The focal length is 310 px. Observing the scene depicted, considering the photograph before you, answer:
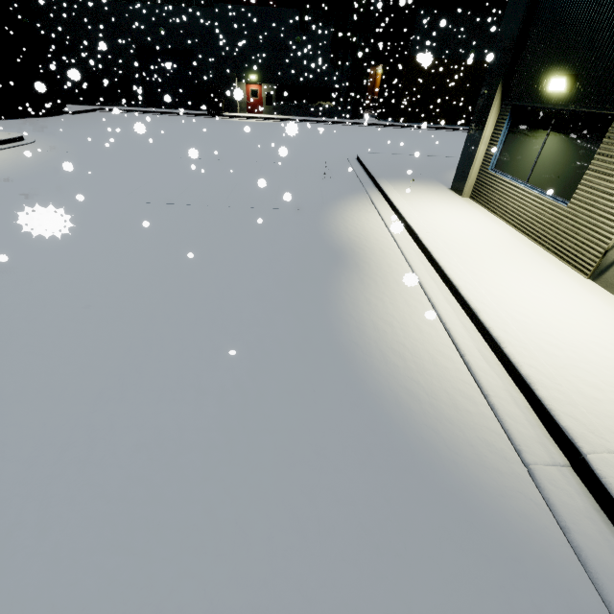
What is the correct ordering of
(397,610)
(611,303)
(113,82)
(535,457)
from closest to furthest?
(397,610) → (535,457) → (611,303) → (113,82)

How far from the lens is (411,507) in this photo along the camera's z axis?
2.54 metres

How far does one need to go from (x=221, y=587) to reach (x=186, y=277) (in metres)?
4.27

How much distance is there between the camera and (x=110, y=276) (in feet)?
17.0

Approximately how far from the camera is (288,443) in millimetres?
2938

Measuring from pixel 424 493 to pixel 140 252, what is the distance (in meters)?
6.00

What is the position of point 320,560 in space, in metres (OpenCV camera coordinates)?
(0.10, 1.84, 2.22)

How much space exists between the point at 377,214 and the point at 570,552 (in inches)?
296

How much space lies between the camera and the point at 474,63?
90.0 ft

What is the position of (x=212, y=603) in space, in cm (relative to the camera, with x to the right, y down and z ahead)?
(-62, 195, 202)

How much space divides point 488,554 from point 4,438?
4.24 meters

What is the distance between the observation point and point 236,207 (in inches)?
329

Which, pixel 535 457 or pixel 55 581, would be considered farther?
pixel 535 457

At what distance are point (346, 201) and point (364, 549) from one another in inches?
337

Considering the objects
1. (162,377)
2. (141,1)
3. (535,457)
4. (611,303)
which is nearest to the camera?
(535,457)

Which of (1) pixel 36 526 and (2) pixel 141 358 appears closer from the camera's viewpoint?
(1) pixel 36 526

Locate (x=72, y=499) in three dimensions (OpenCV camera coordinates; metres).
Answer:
(-1.89, 1.55, 2.47)

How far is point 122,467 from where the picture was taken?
8.81 feet

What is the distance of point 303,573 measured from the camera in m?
2.16

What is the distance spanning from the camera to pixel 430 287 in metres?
5.25

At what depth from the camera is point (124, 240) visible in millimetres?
6363

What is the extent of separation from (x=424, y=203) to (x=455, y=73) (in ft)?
93.4
